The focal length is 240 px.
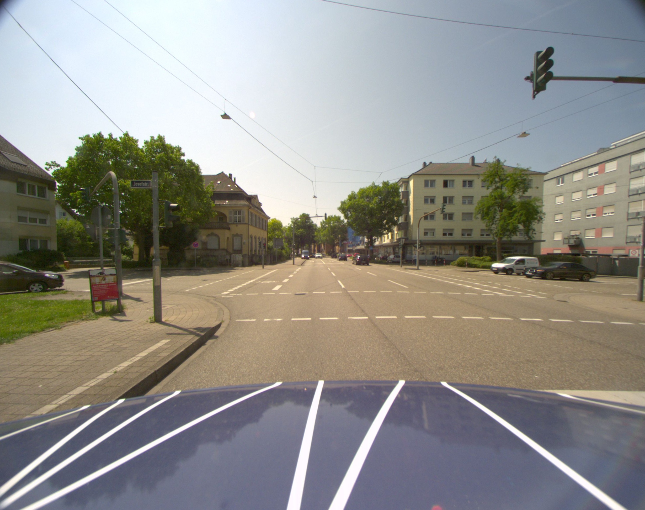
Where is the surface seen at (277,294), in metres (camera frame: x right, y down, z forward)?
(-2.03, 1.76, 10.59)

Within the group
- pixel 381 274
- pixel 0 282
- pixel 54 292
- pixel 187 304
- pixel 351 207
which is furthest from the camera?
pixel 351 207

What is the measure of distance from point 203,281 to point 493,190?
3846 cm

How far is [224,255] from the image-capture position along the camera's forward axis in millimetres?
34297

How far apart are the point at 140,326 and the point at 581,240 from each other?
65.6m

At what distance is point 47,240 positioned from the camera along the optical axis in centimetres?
2471

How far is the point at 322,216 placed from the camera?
3379 cm

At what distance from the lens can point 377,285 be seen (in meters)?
12.8

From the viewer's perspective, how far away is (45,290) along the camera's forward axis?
11848 millimetres

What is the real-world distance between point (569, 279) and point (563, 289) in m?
9.66

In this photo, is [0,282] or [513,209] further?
[513,209]

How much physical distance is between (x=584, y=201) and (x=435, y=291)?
55537mm

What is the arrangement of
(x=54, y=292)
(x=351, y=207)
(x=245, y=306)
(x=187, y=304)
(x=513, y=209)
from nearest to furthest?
(x=245, y=306), (x=187, y=304), (x=54, y=292), (x=513, y=209), (x=351, y=207)

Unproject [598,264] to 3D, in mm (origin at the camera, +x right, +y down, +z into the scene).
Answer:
(34360, 1184, 29915)

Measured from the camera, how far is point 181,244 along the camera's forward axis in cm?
2707

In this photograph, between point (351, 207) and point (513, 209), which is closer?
point (513, 209)

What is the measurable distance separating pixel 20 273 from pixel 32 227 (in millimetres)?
18703

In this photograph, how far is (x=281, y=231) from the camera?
220 feet

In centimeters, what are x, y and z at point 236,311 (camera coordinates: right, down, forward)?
(-274, 180, 754)

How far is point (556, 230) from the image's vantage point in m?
49.7

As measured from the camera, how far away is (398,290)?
11200 millimetres

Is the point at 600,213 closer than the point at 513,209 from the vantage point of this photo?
No

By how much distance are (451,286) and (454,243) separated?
3308cm
